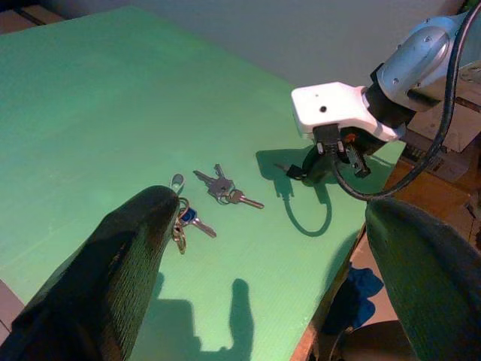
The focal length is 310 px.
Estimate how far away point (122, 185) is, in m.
0.322
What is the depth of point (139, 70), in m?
0.474
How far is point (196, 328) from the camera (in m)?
0.246
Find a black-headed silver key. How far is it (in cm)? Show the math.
Pixel: (236, 197)
Edges: (228, 194), (259, 202)
Size in pixels = √((259 − 228)² + (202 − 194)²) = 32 px
Real size ≈ 3.5 cm
Depth = focal length × real size ÷ size in pixels = 310 × 3.5 ÷ 32 = 33.9 cm
